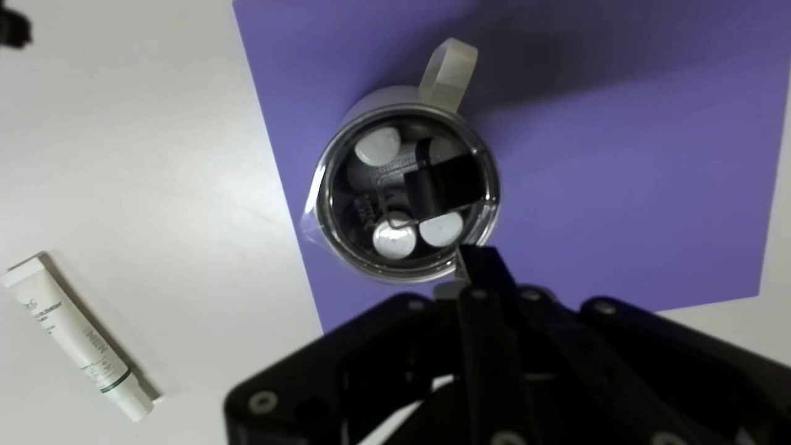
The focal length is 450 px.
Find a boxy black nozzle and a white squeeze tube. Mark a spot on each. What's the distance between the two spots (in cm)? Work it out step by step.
Boxy black nozzle: pixel (447, 185), depth ≈ 20.0 cm
White squeeze tube: pixel (77, 338), depth ≈ 32.8 cm
Gap across the image ≈ 27.2 cm
Depth gap = 32.8 - 20.0 = 12.8 cm
Straight-line distance = sqrt(gap across the image^2 + depth gap^2) = sqrt(27.2^2 + 12.8^2) = 30.1 cm
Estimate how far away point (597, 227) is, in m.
0.317
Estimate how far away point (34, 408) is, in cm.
37.0
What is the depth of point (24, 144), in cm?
29.0
